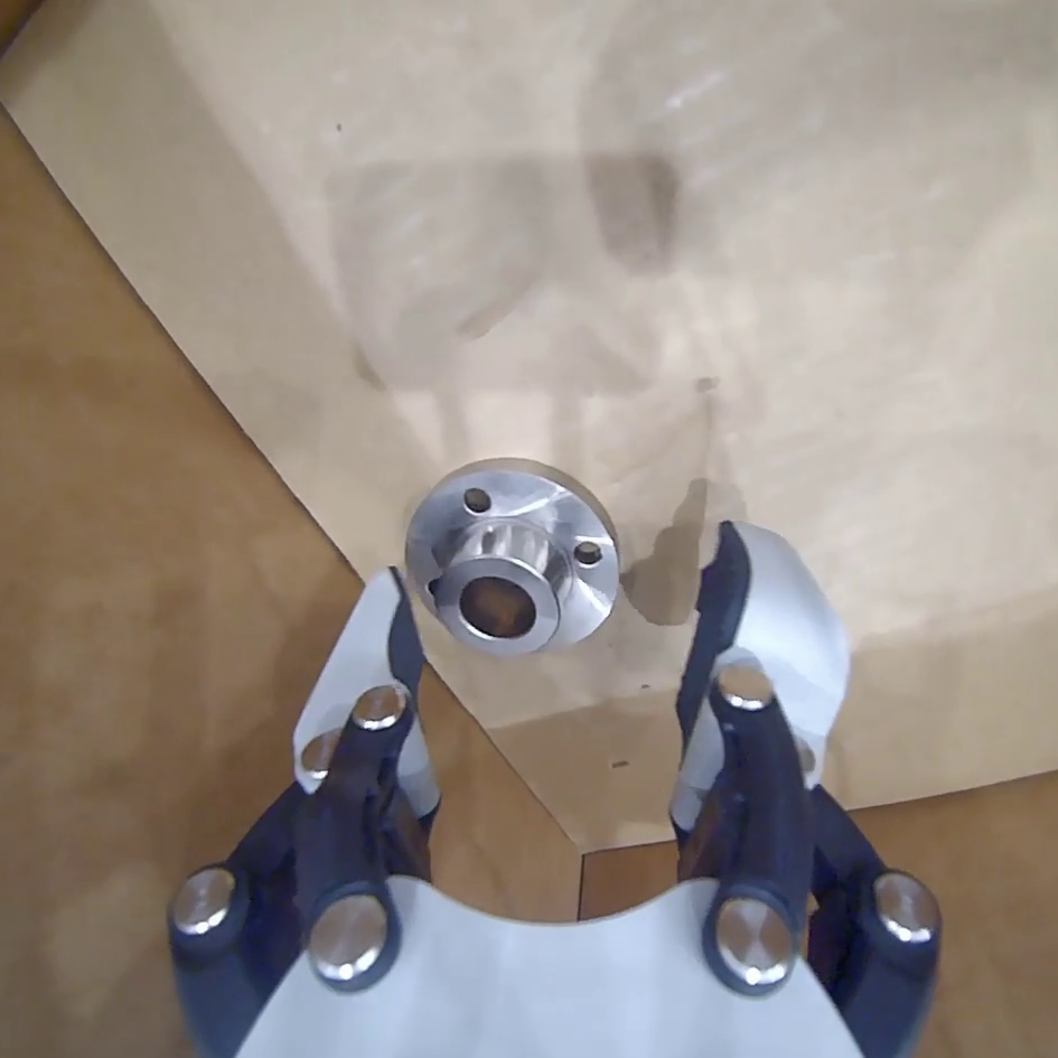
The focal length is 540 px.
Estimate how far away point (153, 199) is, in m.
0.105
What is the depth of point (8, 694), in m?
0.076
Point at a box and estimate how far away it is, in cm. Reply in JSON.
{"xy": [45, 537], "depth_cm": 8.7}
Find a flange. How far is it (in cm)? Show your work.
Pixel: (511, 570)
Opposite edges: (492, 460), (530, 653)
Span in pixels = √((530 - 492)² + (653 - 460)²) = 197 px
Real span ≈ 4.6 cm
Depth = focal length · real span / span in pixels = 540 · 4.6 / 197 = 12.6 cm
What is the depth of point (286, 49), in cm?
8.9
